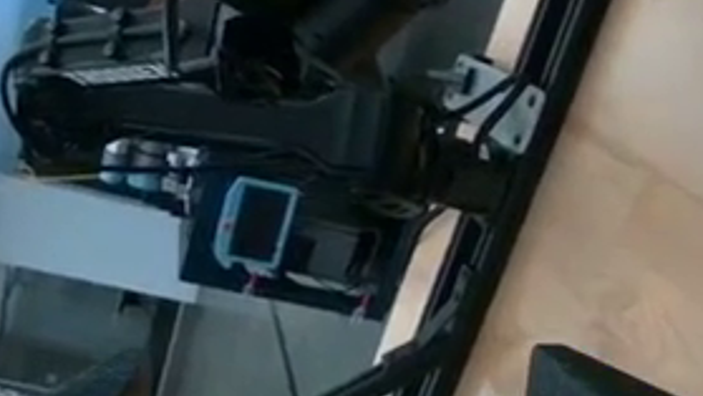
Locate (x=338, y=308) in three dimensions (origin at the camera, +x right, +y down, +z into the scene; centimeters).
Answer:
(-5.3, 40.2, 294.7)

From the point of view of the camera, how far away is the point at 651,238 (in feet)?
1.647

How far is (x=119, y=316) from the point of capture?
4963 millimetres

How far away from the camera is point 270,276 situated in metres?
2.806

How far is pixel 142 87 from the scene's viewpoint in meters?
0.518

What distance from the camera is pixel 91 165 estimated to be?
597mm

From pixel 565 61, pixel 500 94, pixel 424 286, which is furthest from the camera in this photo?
pixel 424 286

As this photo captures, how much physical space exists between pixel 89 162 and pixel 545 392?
0.540 metres

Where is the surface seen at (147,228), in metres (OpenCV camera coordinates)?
(-1.267, 0.187, 4.939)

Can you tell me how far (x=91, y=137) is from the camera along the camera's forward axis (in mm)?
565

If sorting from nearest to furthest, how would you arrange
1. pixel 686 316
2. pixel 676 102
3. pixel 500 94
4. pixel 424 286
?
pixel 686 316 < pixel 676 102 < pixel 500 94 < pixel 424 286

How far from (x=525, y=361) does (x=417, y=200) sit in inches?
5.58

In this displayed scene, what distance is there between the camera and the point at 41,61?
21.17 inches

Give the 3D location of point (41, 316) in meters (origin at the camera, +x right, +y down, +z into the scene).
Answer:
(-1.928, 0.734, 4.859)

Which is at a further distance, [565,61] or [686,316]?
[565,61]

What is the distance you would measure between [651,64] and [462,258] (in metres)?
0.224

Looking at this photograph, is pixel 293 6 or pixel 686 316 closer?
pixel 293 6

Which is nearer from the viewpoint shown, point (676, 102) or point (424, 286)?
point (676, 102)

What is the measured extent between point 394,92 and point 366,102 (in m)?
0.027

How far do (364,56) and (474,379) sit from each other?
352 mm

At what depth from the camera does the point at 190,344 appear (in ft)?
16.800

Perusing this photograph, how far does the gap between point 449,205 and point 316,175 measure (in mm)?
111

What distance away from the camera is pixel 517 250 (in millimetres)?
651
